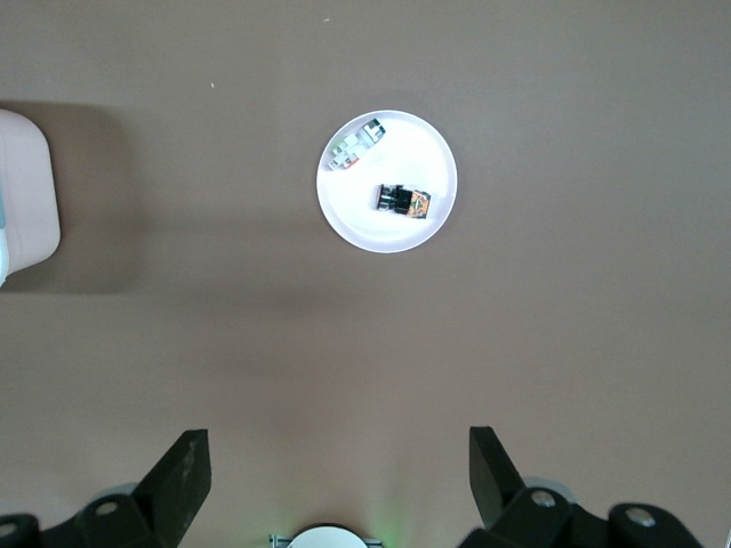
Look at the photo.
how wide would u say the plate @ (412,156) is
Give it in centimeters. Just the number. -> 18.3
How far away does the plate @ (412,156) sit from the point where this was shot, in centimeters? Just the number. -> 58.2
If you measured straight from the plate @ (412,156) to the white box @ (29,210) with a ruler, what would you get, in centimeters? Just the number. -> 47.7
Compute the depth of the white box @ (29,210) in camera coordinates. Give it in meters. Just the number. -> 0.527
